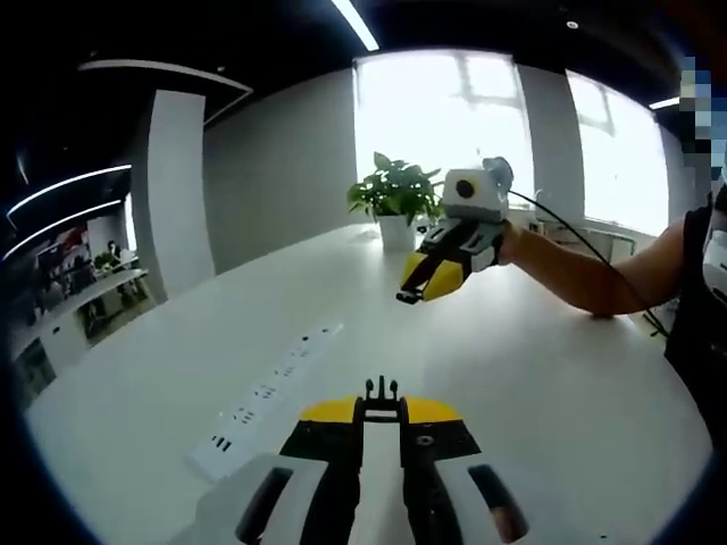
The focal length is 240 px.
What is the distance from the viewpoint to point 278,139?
2203 millimetres

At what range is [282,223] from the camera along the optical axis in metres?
2.554

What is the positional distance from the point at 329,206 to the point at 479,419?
2454 mm

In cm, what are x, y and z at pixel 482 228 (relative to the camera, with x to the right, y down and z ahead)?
(12.5, -6.8, 25.6)

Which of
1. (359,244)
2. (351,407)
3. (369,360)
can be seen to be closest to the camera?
(351,407)

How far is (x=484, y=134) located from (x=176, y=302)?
2557 mm

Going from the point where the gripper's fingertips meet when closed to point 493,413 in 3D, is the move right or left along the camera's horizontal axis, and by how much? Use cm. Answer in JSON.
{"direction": "right", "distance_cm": 12.0}

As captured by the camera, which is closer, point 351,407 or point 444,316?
point 351,407

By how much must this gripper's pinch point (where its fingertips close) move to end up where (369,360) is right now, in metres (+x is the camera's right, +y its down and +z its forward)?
(-0.004, 0.044, 0.175)

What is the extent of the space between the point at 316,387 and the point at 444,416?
0.675 ft

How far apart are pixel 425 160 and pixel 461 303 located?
2.088m

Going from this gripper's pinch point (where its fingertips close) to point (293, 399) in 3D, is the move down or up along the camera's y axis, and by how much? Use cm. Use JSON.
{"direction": "down", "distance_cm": 7.3}

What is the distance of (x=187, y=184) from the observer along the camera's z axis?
1.703m

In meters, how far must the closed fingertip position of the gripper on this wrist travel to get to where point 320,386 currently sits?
0.156

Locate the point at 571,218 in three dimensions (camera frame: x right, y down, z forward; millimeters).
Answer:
(1939, -675, 1705)

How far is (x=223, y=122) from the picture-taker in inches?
87.54

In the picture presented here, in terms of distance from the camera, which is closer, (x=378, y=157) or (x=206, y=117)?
(x=378, y=157)

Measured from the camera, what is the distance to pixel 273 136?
2.205m

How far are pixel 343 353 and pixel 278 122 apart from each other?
2889mm

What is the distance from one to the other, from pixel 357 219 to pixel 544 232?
1.770m

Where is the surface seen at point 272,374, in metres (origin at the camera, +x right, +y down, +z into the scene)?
(-0.131, 0.111, 0.274)

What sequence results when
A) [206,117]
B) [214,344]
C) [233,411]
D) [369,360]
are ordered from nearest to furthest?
[233,411] < [369,360] < [214,344] < [206,117]

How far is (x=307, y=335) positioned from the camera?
36.1 cm

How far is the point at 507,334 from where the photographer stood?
1.054 ft

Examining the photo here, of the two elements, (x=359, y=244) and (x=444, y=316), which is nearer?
(x=444, y=316)

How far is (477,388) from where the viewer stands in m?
0.232

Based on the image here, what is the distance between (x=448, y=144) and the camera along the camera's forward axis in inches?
76.63
